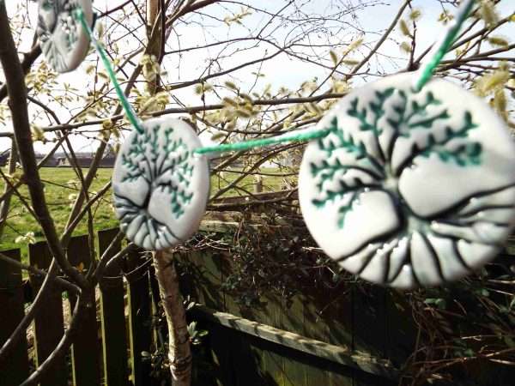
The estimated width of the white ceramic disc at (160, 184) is 70 millimeters.
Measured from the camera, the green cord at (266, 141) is 272 millimeters away.
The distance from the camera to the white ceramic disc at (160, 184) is 301 millimeters.
